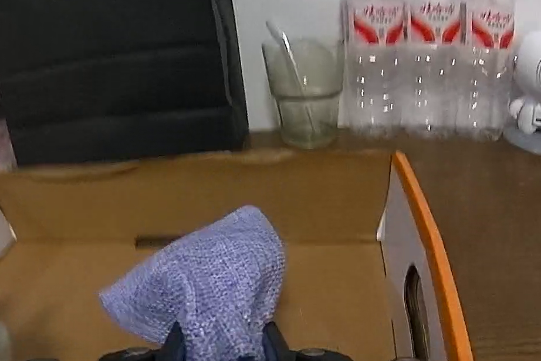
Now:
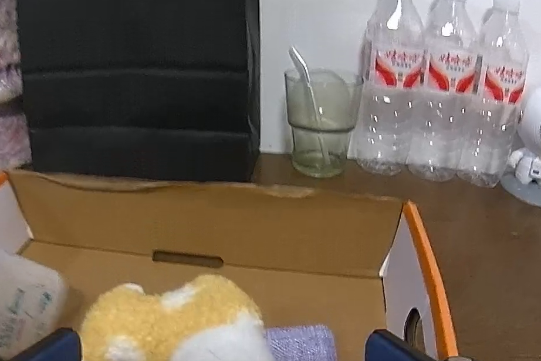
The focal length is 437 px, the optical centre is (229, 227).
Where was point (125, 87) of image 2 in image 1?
[98, 77]
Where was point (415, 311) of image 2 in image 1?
[413, 268]
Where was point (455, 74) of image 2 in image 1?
[439, 24]
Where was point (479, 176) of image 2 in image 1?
[480, 131]
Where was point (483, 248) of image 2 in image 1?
[490, 202]
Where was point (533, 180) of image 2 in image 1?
[537, 128]
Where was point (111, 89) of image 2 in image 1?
[85, 81]
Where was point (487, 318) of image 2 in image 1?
[500, 274]
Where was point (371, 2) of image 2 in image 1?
out of view
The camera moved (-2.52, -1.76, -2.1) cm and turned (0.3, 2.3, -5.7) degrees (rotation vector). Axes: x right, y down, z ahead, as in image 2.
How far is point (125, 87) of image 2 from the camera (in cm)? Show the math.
Match in image 1: (98, 77)
Lens distortion: too large to triangulate
Depth ≈ 41.7 cm
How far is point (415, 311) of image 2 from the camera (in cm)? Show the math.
Match in image 1: (413, 268)
Lens distortion: too large to triangulate
Depth ≈ 23.6 cm
